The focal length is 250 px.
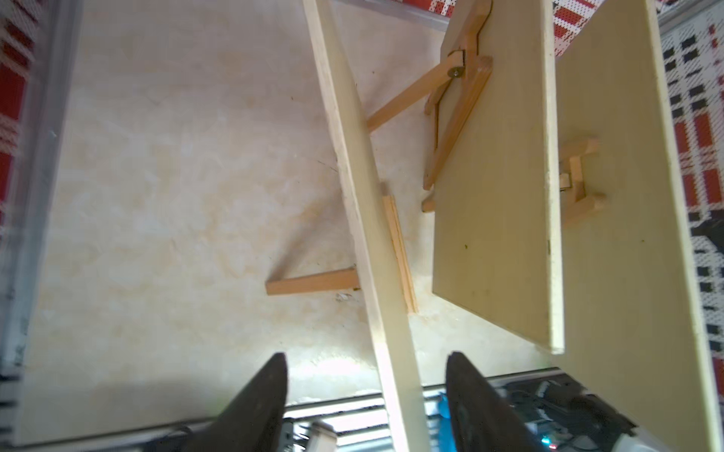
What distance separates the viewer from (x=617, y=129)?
11.17 inches

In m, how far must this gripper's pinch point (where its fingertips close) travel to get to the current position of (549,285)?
0.129

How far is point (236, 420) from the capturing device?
0.064m

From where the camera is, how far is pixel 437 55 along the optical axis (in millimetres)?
565

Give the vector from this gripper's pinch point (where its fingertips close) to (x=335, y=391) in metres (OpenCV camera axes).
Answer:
(-0.052, 0.212, 0.330)

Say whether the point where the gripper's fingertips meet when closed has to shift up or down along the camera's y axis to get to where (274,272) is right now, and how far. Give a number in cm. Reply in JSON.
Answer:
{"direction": "down", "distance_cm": 2.5}

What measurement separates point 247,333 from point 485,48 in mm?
478

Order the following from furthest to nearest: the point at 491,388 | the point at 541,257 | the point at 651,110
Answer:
the point at 651,110 > the point at 541,257 > the point at 491,388

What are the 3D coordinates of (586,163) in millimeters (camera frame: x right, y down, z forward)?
(286, -74, 330)

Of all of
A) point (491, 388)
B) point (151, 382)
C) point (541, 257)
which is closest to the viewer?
point (491, 388)

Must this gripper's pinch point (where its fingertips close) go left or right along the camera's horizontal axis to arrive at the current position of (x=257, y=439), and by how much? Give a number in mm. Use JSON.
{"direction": "left", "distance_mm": 32}

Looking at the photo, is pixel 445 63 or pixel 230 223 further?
pixel 230 223

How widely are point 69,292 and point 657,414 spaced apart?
697 millimetres

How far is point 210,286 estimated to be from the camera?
0.389 m

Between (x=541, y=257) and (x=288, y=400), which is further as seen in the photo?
(x=288, y=400)

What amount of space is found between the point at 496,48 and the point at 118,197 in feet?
1.704

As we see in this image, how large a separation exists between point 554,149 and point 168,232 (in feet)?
1.560

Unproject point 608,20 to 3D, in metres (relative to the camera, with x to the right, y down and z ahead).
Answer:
(0.281, -0.221, 0.294)

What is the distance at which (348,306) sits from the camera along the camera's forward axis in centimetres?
44.5

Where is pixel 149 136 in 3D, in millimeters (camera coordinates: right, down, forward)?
(-331, -125, 389)

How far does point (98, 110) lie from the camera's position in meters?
0.375

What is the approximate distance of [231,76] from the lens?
16.96 inches

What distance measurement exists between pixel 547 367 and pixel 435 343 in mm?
282

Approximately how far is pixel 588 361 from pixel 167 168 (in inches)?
25.74

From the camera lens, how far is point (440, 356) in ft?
1.595

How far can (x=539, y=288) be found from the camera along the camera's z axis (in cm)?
16.5
